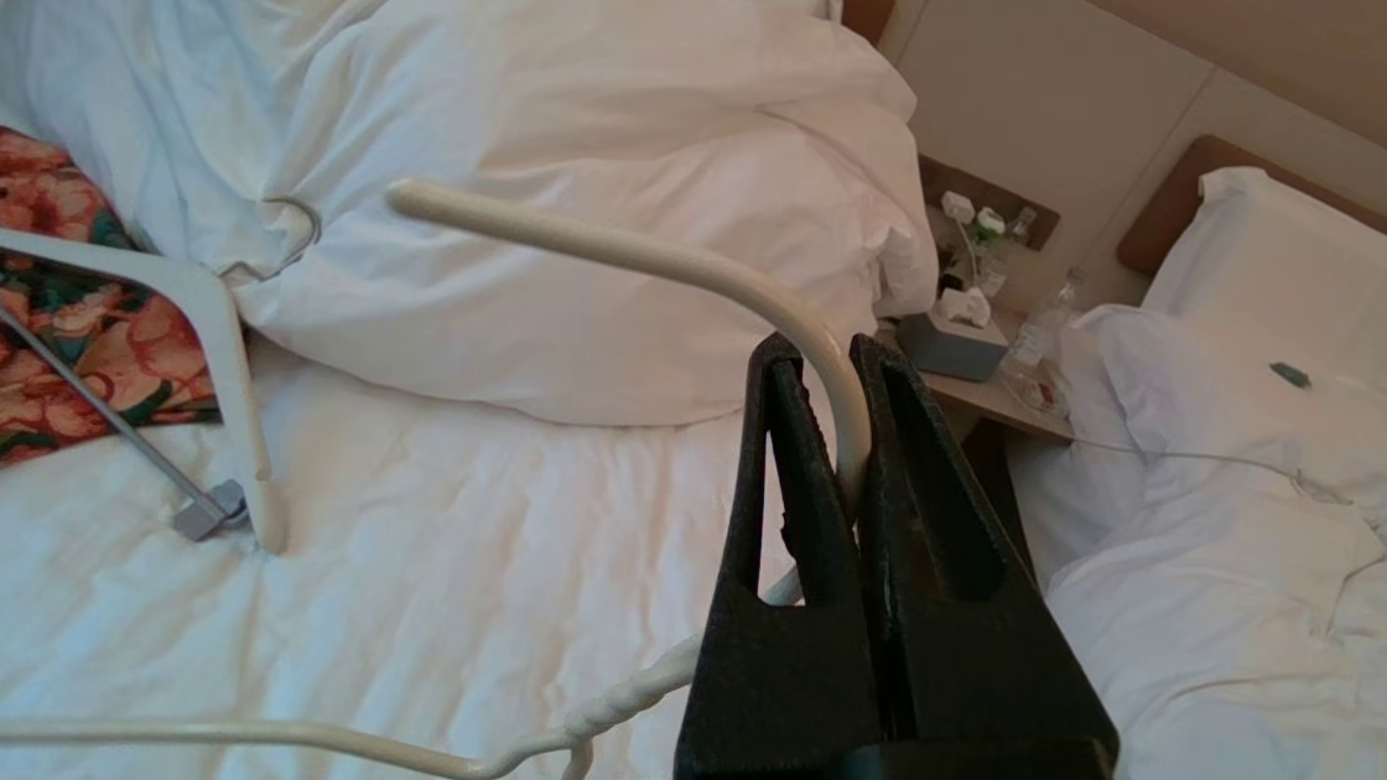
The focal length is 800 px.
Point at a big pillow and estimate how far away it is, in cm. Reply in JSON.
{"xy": [581, 79], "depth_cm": 76.9}
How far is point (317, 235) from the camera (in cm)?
72.9
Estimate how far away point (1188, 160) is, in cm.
157.0
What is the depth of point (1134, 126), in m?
1.542
